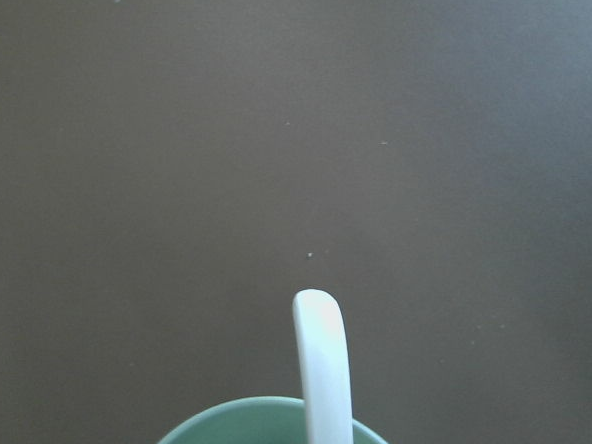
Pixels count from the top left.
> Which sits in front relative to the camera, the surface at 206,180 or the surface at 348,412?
the surface at 348,412
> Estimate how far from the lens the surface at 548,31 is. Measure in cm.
27.0 cm
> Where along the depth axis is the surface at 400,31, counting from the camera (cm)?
27.7 cm
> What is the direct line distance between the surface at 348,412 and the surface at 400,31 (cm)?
22.8 cm
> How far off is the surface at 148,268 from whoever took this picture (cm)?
25.7 cm
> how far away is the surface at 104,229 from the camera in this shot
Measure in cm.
26.4 cm
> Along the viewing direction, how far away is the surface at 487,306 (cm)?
23.5 cm
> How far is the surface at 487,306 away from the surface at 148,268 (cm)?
18.1 cm
